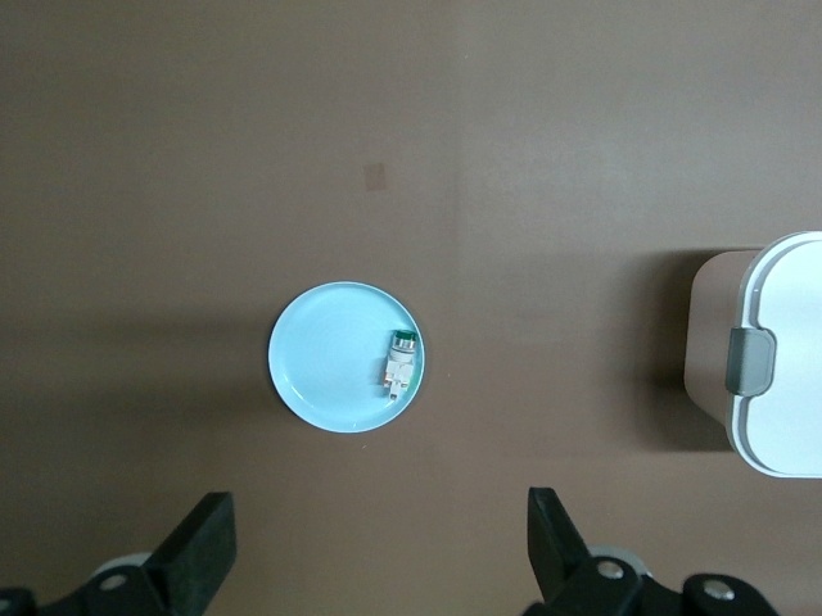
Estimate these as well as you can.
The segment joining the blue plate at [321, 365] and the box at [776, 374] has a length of 473mm.
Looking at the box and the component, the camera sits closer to the box.
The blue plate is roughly 187mm across.
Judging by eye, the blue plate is 604mm from the camera.
